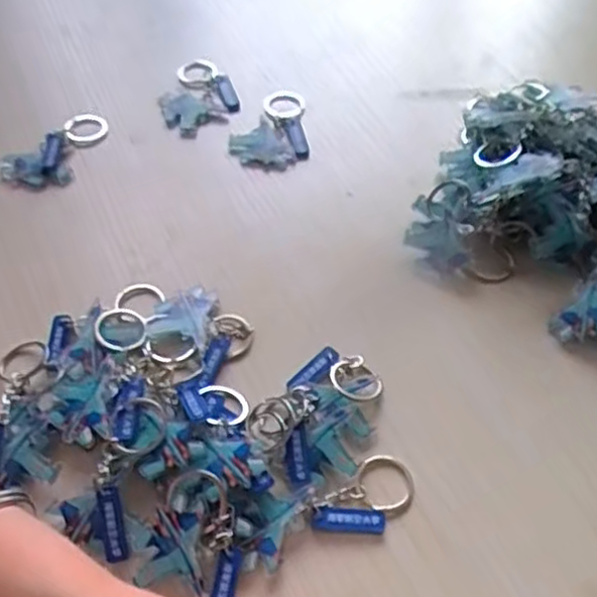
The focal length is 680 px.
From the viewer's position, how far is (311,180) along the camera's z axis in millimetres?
409

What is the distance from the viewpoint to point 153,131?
429 mm

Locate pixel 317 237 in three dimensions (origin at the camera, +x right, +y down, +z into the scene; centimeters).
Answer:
(1.1, -3.5, 38.7)

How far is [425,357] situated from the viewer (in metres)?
0.322

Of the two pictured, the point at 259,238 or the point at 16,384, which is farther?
the point at 259,238

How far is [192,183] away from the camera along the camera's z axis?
1.334 feet

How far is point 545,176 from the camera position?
13.49 inches

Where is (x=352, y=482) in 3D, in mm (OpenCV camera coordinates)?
(23, 77, 280)

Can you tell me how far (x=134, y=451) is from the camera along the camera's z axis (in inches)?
11.02

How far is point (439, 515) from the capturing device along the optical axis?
0.908ft

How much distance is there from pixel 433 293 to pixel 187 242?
5.34 inches

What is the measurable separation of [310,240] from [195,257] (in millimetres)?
65

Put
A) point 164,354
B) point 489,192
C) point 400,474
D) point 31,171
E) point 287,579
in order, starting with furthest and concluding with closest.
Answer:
point 31,171 > point 489,192 > point 164,354 > point 400,474 > point 287,579

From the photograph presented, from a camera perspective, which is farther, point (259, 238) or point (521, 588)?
point (259, 238)

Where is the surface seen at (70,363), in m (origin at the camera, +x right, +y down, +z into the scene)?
(-0.106, 0.030, 0.316)

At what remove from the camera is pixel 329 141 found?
0.426m

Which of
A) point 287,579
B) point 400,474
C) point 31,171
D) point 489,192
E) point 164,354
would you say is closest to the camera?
point 287,579

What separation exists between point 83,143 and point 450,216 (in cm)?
22.3

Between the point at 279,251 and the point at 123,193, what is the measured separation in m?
0.103

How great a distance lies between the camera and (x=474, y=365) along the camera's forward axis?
0.323 m

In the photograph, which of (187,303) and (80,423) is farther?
(187,303)

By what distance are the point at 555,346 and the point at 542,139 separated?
0.396 ft

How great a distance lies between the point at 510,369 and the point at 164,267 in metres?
0.183
